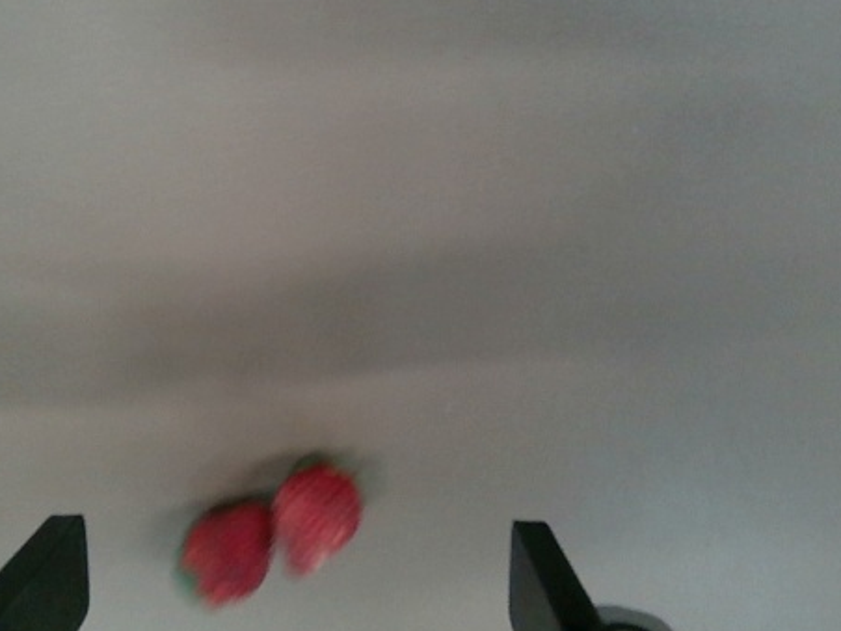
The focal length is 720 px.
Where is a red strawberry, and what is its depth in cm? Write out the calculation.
Pixel: (317, 501)
Edges: (283, 544), (350, 477)
Size in pixels = sqrt((350 - 283)^2 + (544 - 477)^2) = 95 px
Actual size ≈ 3.1 cm
Distance = focal length * actual size / size in pixels = 720 * 3.1 / 95 = 23.5 cm
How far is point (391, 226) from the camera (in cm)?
21.5
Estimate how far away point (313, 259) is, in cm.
21.7
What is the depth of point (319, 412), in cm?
24.5
